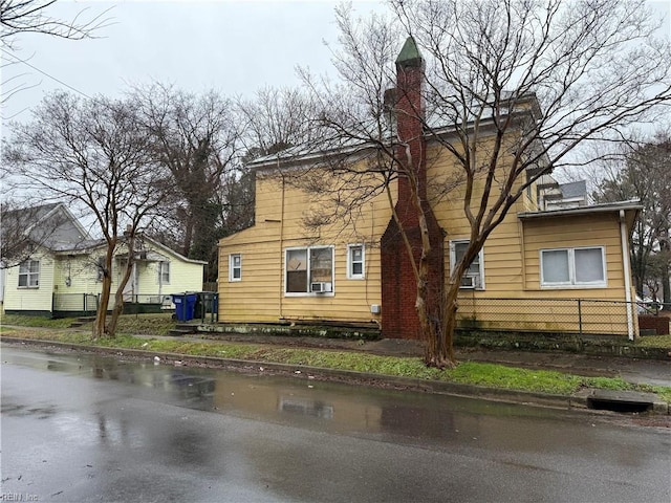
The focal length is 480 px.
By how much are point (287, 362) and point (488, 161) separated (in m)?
7.40

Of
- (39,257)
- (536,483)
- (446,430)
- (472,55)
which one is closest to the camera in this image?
(536,483)

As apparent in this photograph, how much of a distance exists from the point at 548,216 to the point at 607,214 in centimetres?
137

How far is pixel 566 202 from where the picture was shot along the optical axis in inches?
777

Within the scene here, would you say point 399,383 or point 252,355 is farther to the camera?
point 252,355

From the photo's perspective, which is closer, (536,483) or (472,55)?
(536,483)

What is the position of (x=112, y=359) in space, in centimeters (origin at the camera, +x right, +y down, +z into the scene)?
(-615, 300, 1320)

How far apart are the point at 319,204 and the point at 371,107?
5.55 meters

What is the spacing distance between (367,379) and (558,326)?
19.2 ft

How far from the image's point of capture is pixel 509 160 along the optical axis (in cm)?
1345

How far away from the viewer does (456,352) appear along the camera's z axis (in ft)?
41.1

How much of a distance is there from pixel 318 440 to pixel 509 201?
5896mm

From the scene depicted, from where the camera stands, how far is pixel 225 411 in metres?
7.24

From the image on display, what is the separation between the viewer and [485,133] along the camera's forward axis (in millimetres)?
13609

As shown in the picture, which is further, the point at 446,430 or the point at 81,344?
the point at 81,344

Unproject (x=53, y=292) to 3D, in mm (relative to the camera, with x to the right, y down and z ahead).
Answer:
(-15133, 2226, 25688)

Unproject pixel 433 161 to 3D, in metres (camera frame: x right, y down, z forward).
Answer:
(2.91, -2.66, 14.17)

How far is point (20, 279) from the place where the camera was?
27.1 metres

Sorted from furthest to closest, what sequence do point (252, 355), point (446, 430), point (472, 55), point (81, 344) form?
point (81, 344) → point (252, 355) → point (472, 55) → point (446, 430)

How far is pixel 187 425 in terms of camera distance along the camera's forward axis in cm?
638

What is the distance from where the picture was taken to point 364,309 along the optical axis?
593 inches

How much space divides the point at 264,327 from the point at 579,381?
1020 centimetres

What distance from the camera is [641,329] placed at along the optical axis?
50.0ft
